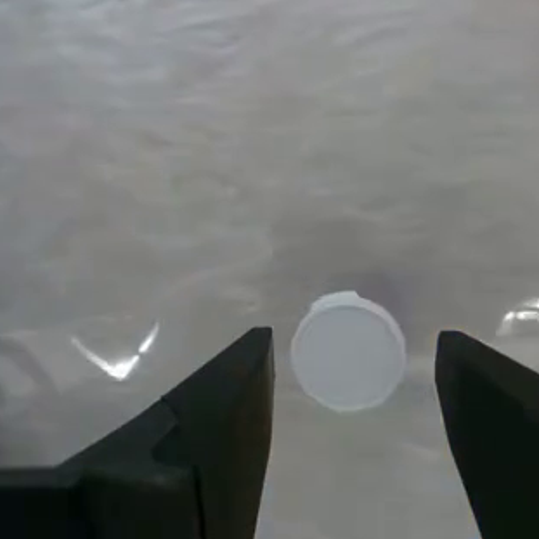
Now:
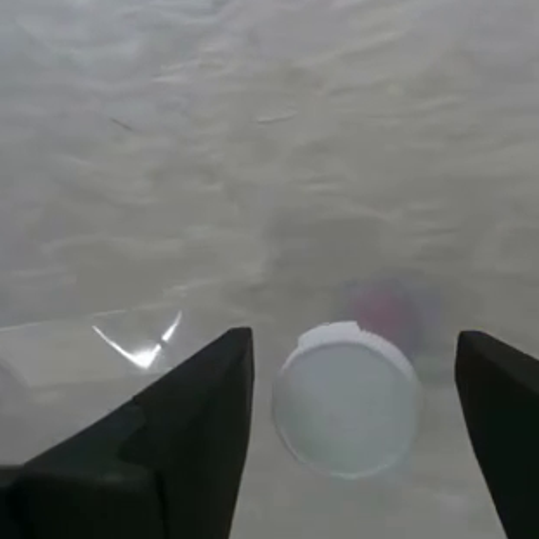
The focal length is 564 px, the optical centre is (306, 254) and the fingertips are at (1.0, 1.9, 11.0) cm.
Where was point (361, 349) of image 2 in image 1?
[360, 311]
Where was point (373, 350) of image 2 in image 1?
[370, 312]
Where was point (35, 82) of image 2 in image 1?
[72, 99]
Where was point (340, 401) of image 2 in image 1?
[342, 352]
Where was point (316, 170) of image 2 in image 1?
[313, 178]
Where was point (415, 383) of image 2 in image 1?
[401, 344]
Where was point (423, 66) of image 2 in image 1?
[407, 92]
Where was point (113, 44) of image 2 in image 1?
[142, 69]
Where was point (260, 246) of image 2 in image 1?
[266, 243]
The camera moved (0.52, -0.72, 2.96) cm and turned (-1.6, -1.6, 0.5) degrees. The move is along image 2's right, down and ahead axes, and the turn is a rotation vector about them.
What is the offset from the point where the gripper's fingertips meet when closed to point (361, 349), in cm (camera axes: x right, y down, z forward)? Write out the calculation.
In image 1: (360, 311)
Lens distortion: small
With the camera's turn undone = (360, 311) rotated by (1.6, 1.6, -0.5) degrees = (376, 295)
Disparity in y = 295 - 349 = -54 px
Pixels from centre = 295 - 254 = 41 px
Depth = (focal length · move down - pixels from centre · move ahead) / disparity = (564 · (-0.72) - 41 · 2.96) / (-54) = (-406.08 - 121.36) / (-54) = -527.44 / (-54) = 9.8 cm
Right of the camera = (x - centre x) · depth / focal length = (361 - 306) · 9.8 / 564 = 1.0 cm
Down from the camera = (y - centre y) · depth / focal length = (349 - 254) · 9.8 / 564 = 1.7 cm
From the fingertips = (right, down, depth) - fingertips = (1.0, 1.7, 9.8) - (1.0, 1.9, 11.0) = (0.0, -0.2, -1.2) cm
Is that point where the fingertips would close? yes
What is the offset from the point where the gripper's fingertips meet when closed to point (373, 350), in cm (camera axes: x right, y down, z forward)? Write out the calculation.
In image 1: (370, 312)
Lens distortion: small
With the camera's turn undone = (370, 312) rotated by (1.6, 1.6, -0.5) degrees = (386, 296)
Disparity in y = 296 - 350 = -54 px
Pixels from centre = 296 - 254 = 42 px
Depth = (focal length · move down - pixels from centre · move ahead) / disparity = (564 · (-0.72) - 42 · 2.96) / (-54) = (-406.08 - 124.32) / (-54) = -530.4 / (-54) = 9.8 cm
Right of the camera = (x - centre x) · depth / focal length = (373 - 306) · 9.8 / 564 = 1.2 cm
Down from the camera = (y - centre y) · depth / focal length = (350 - 254) · 9.8 / 564 = 1.7 cm
From the fingertips = (right, down, depth) - fingertips = (1.2, 1.7, 9.8) - (1.0, 1.9, 11.0) = (0.2, -0.2, -1.2) cm
Is that point where the fingertips would close? yes
